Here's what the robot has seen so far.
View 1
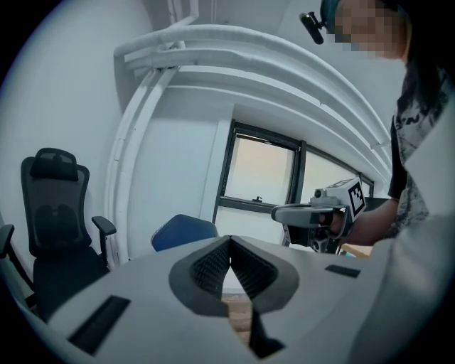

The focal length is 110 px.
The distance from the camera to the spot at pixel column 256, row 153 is 1193mm.
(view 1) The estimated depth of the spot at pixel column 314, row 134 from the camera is 952mm.
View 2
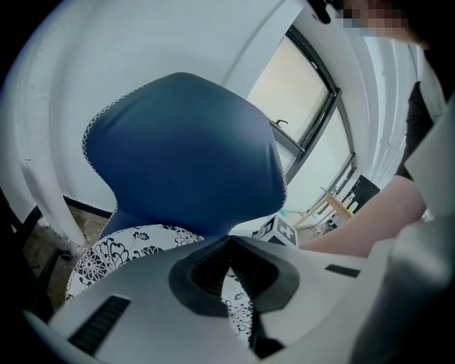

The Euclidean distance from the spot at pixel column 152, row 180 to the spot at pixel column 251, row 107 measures 277mm.
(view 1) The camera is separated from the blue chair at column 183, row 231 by 599mm.
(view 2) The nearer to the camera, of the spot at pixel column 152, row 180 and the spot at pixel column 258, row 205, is the spot at pixel column 152, row 180.
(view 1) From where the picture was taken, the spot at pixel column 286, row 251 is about 68mm away.
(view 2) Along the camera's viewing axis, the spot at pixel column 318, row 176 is 1366mm out.
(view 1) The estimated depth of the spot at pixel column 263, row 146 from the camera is 1196mm.
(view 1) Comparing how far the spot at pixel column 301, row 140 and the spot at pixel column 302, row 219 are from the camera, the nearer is the spot at pixel column 302, row 219.
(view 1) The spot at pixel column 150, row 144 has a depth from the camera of 791mm.
